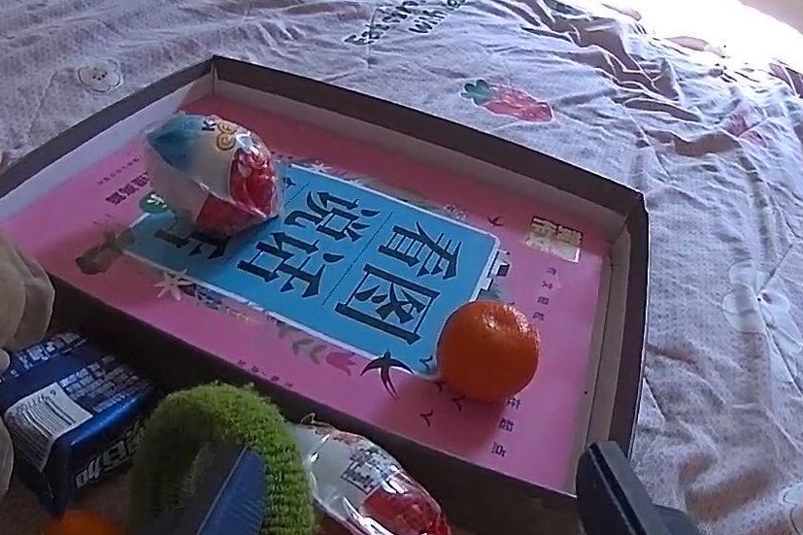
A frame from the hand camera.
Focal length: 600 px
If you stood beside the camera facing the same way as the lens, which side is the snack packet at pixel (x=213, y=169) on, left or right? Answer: Left.
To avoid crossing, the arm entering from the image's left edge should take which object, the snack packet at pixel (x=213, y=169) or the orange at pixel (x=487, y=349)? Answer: The snack packet.
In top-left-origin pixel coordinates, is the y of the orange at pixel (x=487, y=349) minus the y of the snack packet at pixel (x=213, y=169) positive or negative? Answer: Positive.
